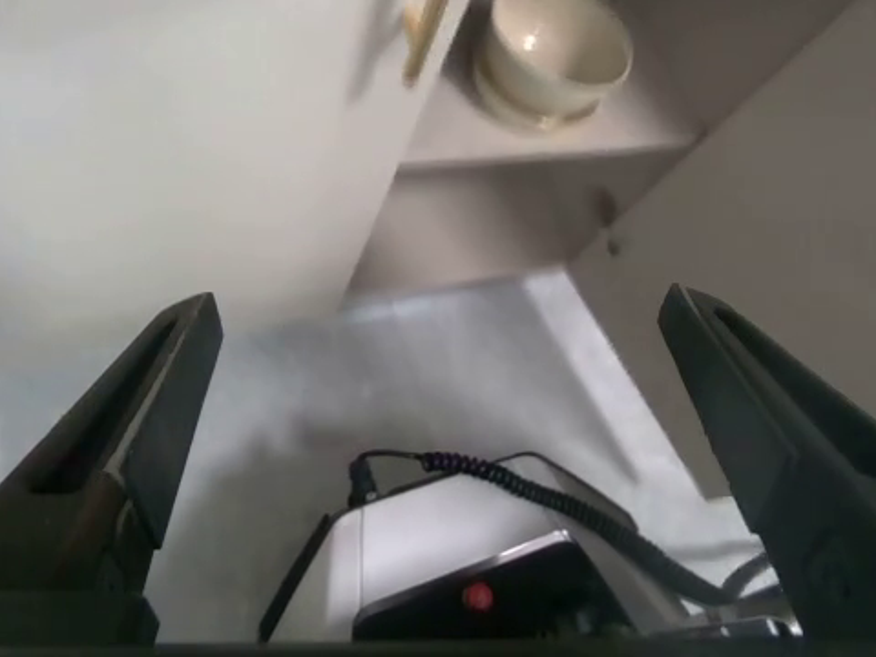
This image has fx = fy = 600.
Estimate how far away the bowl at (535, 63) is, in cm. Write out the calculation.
True span ≈ 16.1 cm
Endpoints: (475, 63), (630, 63)
Span in pixels = 630 − 475 = 155 px
Depth = focal length × true span / span in pixels = 600 × 16.1 / 155 = 62.3 cm
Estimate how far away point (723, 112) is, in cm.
66.8
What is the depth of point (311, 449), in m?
0.83
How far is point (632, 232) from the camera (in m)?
0.82
